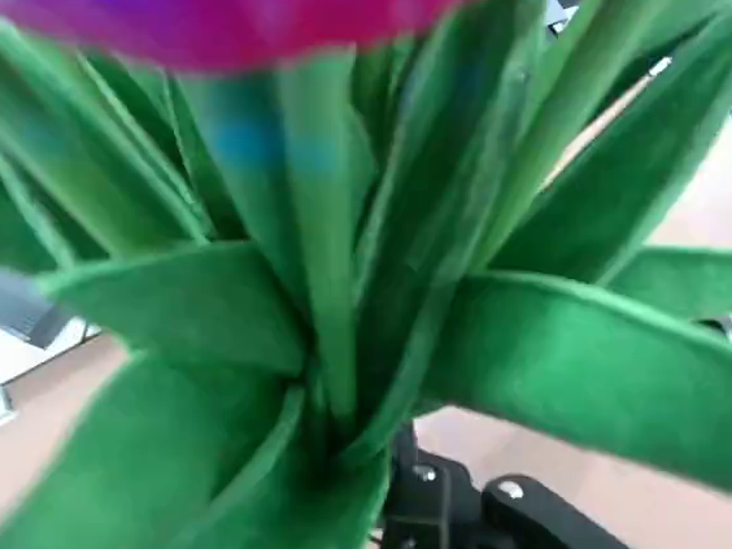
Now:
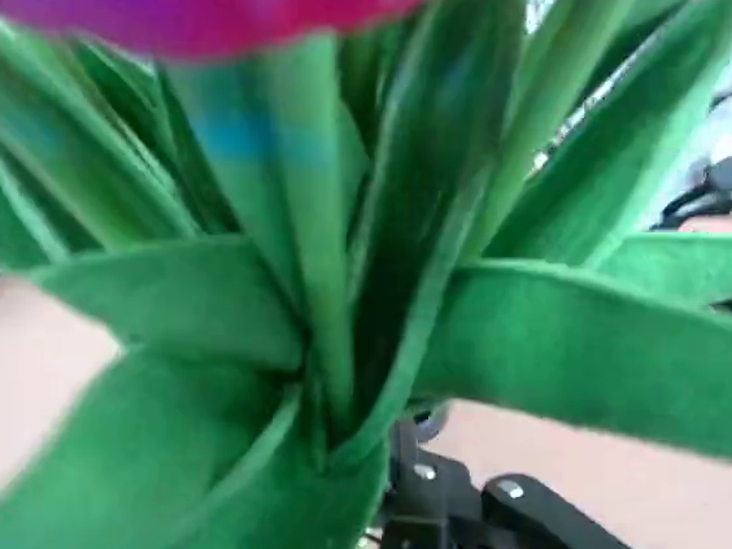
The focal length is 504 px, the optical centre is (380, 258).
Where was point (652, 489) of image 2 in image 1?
out of view
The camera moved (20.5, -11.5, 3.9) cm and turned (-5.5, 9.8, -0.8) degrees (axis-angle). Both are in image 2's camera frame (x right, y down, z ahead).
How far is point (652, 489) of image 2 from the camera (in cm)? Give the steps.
Match in image 1: out of view, so can't triangulate
Depth ≈ 65.0 cm
